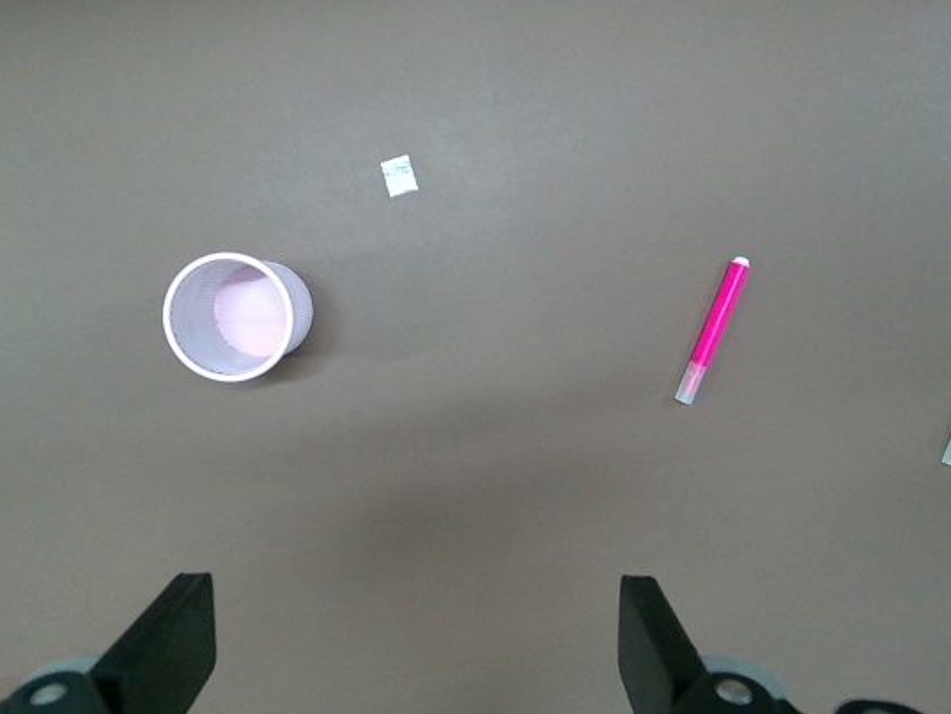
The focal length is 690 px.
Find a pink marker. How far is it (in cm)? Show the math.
Position in the image: (737, 270)
Edge pixels: (682, 402), (743, 257)
Span in pixels = √((743 − 682)² + (402 − 257)²) = 157 px
True span ≈ 13.1 cm
Distance from the camera = focal length × true span ÷ span in pixels = 690 × 13.1 ÷ 157 = 57.6 cm
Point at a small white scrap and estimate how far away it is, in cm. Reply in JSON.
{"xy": [395, 169], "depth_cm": 55.8}
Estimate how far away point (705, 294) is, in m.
0.578
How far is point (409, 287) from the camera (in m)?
0.568
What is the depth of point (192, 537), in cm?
58.1
